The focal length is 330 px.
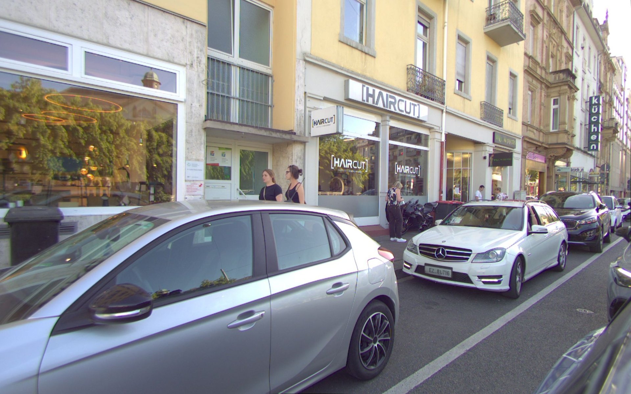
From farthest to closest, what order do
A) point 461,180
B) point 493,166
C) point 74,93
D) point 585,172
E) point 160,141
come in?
point 585,172 → point 461,180 → point 493,166 → point 160,141 → point 74,93

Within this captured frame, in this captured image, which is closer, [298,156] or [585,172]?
[298,156]

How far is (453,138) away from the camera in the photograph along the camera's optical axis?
15415 millimetres

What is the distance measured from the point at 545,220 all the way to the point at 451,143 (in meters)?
9.99

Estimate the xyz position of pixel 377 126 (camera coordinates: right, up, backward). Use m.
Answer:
(2.08, 2.02, -10.30)

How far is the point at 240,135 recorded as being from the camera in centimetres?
730

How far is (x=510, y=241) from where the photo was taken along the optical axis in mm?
4919

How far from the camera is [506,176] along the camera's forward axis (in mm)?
17820

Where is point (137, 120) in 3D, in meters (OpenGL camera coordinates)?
(-4.75, 1.91, -8.94)

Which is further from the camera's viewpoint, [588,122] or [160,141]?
[588,122]

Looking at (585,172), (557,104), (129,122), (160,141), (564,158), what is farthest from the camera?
(585,172)

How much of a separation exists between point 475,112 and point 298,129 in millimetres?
9882

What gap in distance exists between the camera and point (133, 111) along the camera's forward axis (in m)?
9.26

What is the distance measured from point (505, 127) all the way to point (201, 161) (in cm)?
1520

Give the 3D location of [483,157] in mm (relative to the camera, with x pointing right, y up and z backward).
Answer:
(8073, 1636, -15276)

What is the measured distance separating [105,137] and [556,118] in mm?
26642

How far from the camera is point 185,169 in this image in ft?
19.9

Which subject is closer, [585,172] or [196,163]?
[196,163]

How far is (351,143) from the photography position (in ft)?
52.7

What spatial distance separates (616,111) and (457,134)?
40522 mm

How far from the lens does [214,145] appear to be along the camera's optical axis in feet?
23.9

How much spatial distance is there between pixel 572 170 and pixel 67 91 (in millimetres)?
31766

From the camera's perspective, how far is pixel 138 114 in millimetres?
8903
